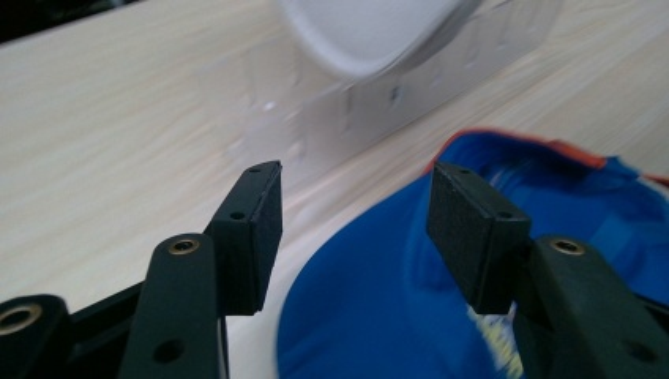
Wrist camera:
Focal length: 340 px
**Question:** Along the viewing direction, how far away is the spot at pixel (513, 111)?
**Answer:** 27.0 cm

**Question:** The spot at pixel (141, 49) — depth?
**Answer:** 34.3 cm

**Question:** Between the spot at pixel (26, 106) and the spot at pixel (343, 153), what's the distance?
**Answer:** 28.6 cm

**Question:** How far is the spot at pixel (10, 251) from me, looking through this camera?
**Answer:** 21.4 cm

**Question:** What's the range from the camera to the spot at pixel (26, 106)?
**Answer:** 29.7 cm

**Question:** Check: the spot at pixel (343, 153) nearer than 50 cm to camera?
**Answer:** Yes

